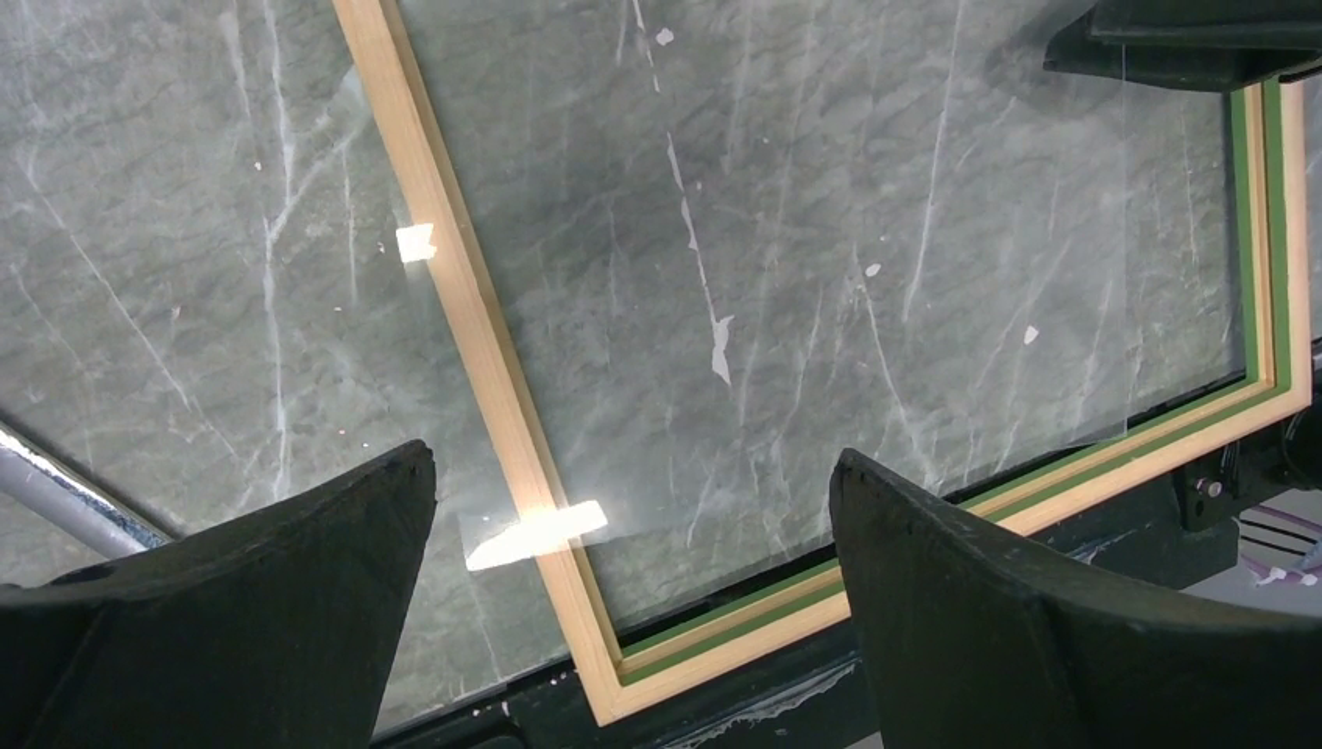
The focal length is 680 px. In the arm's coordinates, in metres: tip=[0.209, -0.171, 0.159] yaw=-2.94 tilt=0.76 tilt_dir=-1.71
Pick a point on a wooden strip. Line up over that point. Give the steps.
Wooden strip: at (512, 425)
Where the gripper would land: (540, 359)
Offset right in the picture ≈ -0.015 m
Offset up in the picture ≈ -0.023 m
Picture right, in the arm's axes = (cos(yaw), sin(yaw)) = (cos(-2.94), sin(-2.94)) = (-0.980, -0.200)
Picture up, in the arm's axes = (-sin(yaw), cos(yaw)) = (0.200, -0.980)
Move = offset right × picture right + offset up × picture up = -0.015 × (-0.980, -0.200) + (-0.023) × (0.200, -0.980) = (0.010, 0.026) m
New position = tip + move = (0.209, -0.171) + (0.010, 0.026) = (0.219, -0.145) m
Length of the move = √(0.010² + 0.026²) = 0.028 m
Lined up already (within 0.02 m)? 0.028 ≥ 0.02, so no
